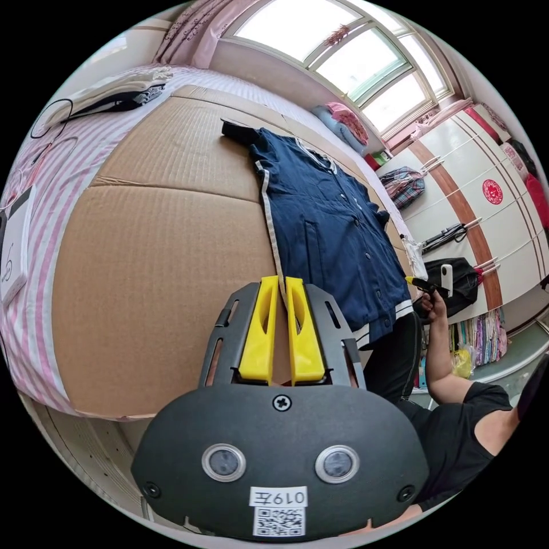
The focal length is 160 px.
the spot at [241, 150] depth estimate - 271 mm.
camera-nearest of the spot at [143, 233] and the spot at [357, 290] - The spot at [143, 233].
the spot at [293, 241] depth - 237 mm.
the spot at [241, 150] ↔ the spot at [174, 209] distance - 221 mm.
viewer distance to the spot at [244, 155] - 268 mm.
shallower of the spot at [174, 209] and the spot at [386, 277] - The spot at [174, 209].
the spot at [357, 290]–the spot at [293, 241] distance - 170 mm.
